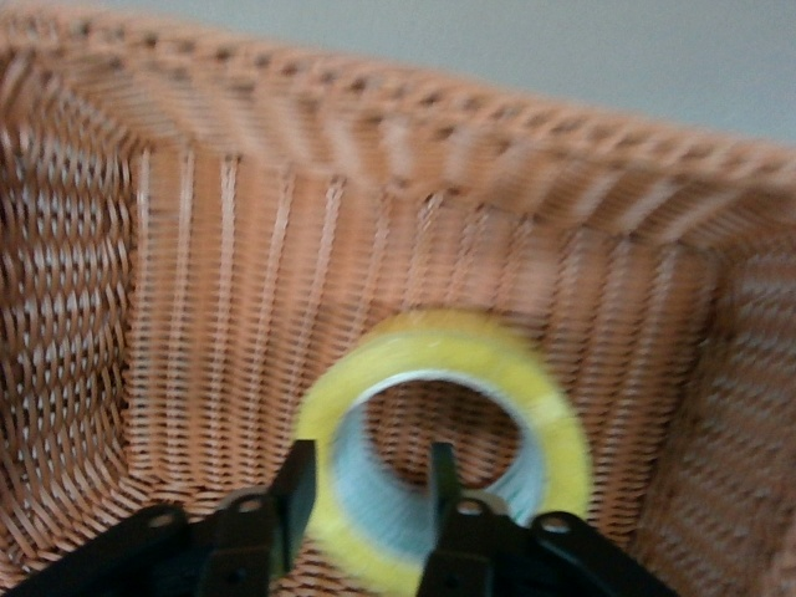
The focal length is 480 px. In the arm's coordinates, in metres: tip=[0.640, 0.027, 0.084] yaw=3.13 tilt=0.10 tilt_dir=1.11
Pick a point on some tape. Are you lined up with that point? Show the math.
Tape: at (368, 522)
Where the gripper would land: (388, 399)
Offset right in the image ≈ -0.006 m
Offset up in the image ≈ -0.033 m
Image right, in the arm's axes = (cos(yaw), sin(yaw)) = (cos(3.13), sin(3.13)) = (-1.000, 0.012)
Image up, in the arm's axes = (-sin(yaw), cos(yaw)) = (-0.012, -1.000)
Move = offset right × image right + offset up × image up = -0.006 × (-1.000, 0.012) + (-0.033) × (-0.012, -1.000) = (0.006, 0.033) m
Target = tip + move = (0.640, 0.027) + (0.006, 0.033) = (0.646, 0.060) m
Length of the move = √(0.006² + 0.033²) = 0.034 m
Lined up (within 0.02 m)? 0.034 ≥ 0.02, so no
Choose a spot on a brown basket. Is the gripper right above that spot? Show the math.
Brown basket: at (225, 202)
Where the gripper would land: (388, 399)
Offset right in the image ≈ -0.074 m
Offset up in the image ≈ 0.099 m
Image right, in the arm's axes = (cos(yaw), sin(yaw)) = (cos(3.13), sin(3.13)) = (-1.000, 0.012)
Image up, in the arm's axes = (-sin(yaw), cos(yaw)) = (-0.012, -1.000)
Move = offset right × image right + offset up × image up = -0.074 × (-1.000, 0.012) + 0.099 × (-0.012, -1.000) = (0.073, -0.100) m
Target = tip + move = (0.640, 0.027) + (0.073, -0.100) = (0.713, -0.073) m
Length of the move = √(0.073² + (-0.100)²) = 0.124 m
Lined up (within 0.02 m)? 0.124 ≥ 0.02, so no
